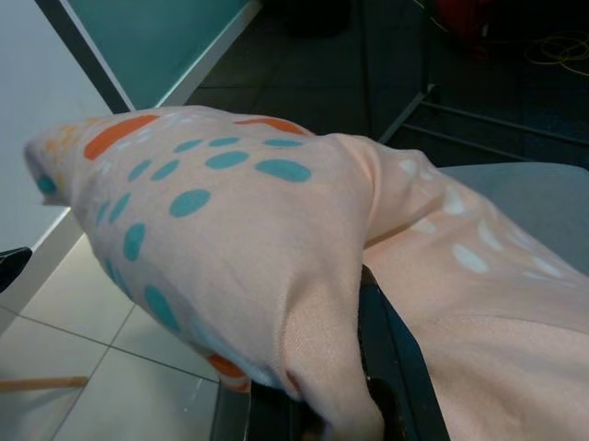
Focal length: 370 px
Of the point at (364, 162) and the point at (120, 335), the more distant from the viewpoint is the point at (120, 335).
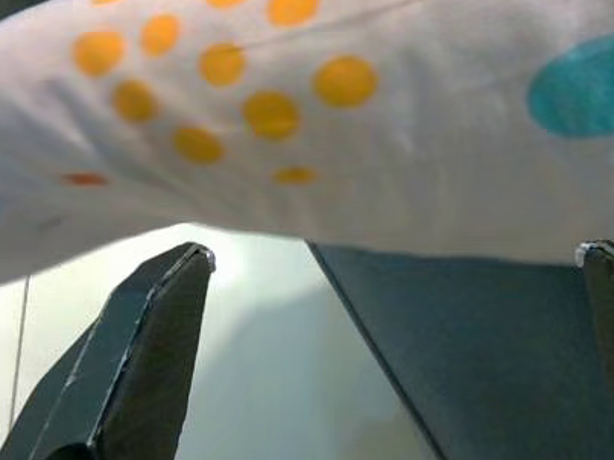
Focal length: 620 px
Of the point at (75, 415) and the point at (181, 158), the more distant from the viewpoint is the point at (181, 158).
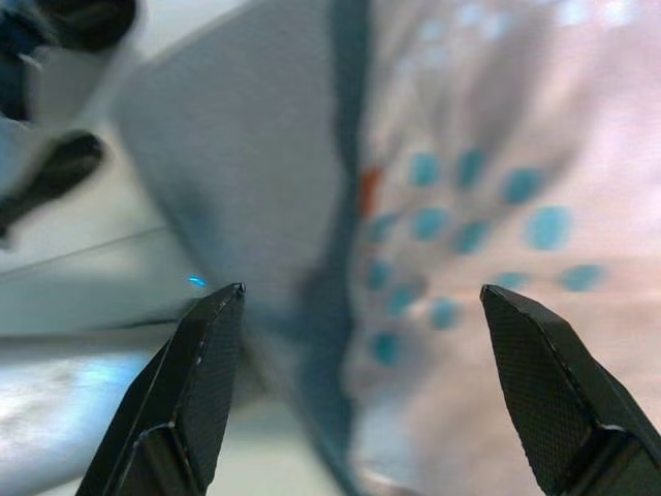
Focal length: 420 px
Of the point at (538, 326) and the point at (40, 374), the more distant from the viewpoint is the point at (40, 374).
